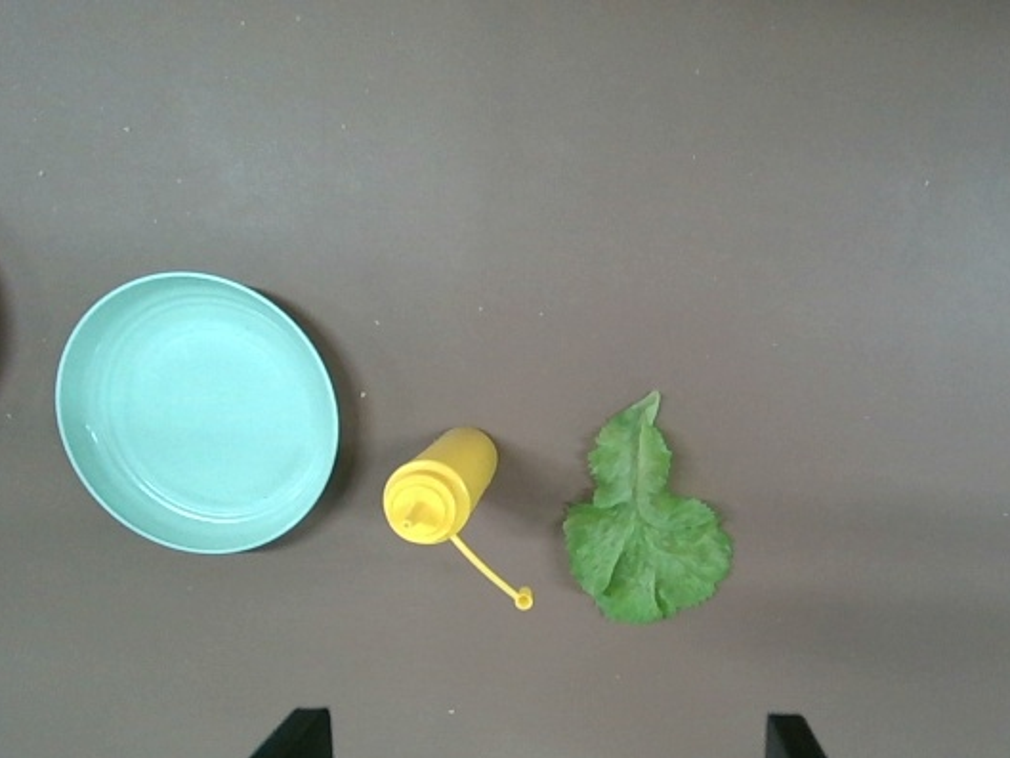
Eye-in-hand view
Measure the width of the mint green plate from the image. Report lengths in mm. Answer in a sentence.
Answer: From the image, the width of the mint green plate is estimated at 197 mm.
What depth would a depth sensor at the camera report for the yellow squeeze bottle? Report lengths in mm. Answer in a sentence.
Answer: The yellow squeeze bottle has a depth from the camera of 391 mm.
Need depth of the mint green plate from the camera. Report lengths in mm. Answer in a sentence.
Answer: The mint green plate sits 530 mm from the camera.
From this vantage point, how far off is the leaf? Report lengths in mm. Answer in a sentence.
Answer: Seen from the camera, the leaf lies at a depth of 541 mm.
